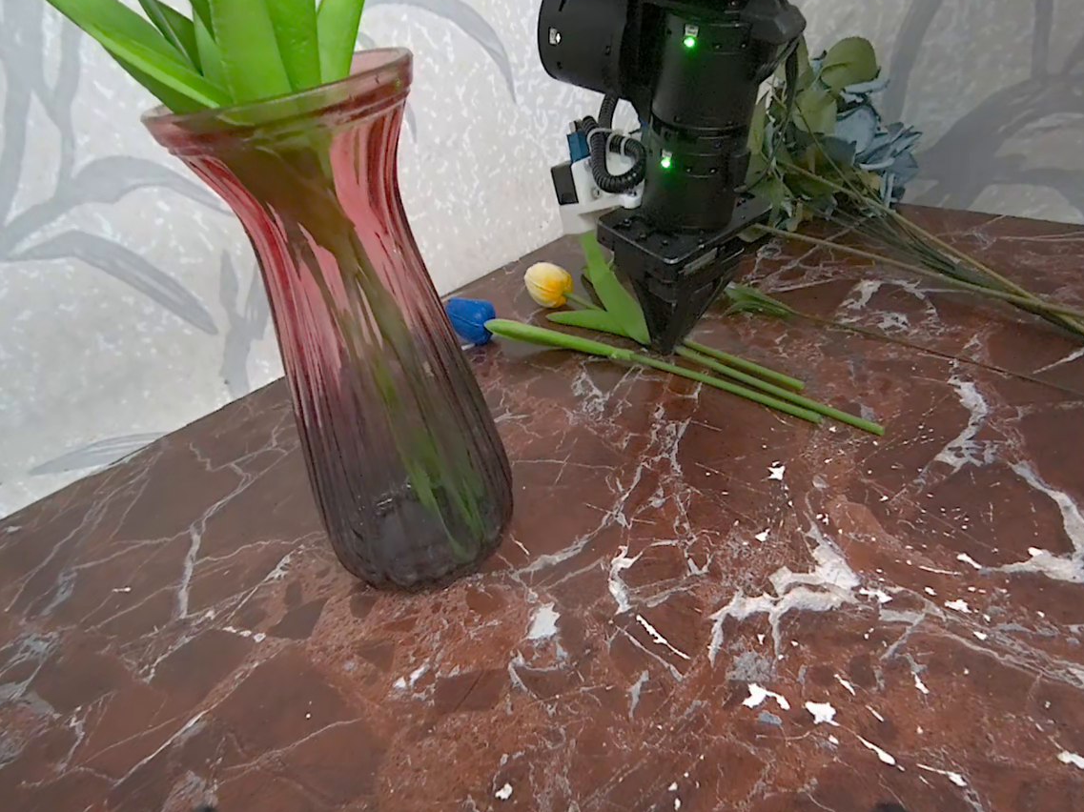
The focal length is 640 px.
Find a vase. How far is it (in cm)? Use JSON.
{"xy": [296, 156], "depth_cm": 22.1}
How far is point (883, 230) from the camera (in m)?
0.557
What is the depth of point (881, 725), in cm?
24.6
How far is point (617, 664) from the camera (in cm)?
28.6
